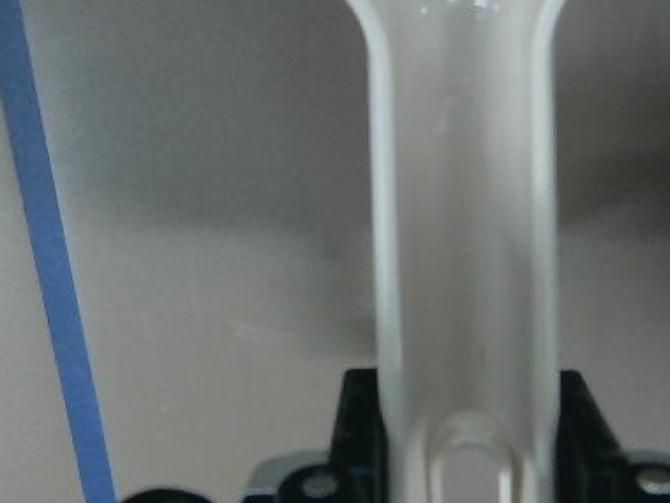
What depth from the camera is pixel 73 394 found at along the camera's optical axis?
0.246 metres

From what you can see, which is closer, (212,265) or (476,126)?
(476,126)

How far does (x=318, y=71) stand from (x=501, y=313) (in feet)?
0.271

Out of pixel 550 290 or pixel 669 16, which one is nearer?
pixel 550 290

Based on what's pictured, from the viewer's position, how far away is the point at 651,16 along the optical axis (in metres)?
0.190

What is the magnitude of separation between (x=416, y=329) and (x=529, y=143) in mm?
41

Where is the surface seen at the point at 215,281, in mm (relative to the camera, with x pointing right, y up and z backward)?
(-32, -8, -228)

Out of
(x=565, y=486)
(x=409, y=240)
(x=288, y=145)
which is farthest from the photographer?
(x=288, y=145)

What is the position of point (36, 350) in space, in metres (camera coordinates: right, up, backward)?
(-0.084, -0.028, -0.243)

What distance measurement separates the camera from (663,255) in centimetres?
20.9

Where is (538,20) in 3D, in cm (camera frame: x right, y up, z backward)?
(3.7, 4.2, -14.5)

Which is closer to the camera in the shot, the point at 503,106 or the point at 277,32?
the point at 503,106

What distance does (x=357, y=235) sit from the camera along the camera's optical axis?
21.8 cm

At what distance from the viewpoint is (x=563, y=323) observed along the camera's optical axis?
220 mm

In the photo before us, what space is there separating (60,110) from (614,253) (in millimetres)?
148

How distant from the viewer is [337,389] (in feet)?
0.769

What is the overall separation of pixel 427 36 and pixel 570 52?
0.059m

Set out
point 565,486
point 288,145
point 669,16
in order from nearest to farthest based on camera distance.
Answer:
point 565,486 → point 669,16 → point 288,145

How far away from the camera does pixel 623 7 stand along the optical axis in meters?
0.190

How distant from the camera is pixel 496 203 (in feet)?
0.507

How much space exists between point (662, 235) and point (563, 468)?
0.093 m

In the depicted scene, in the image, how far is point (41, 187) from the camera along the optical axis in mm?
225
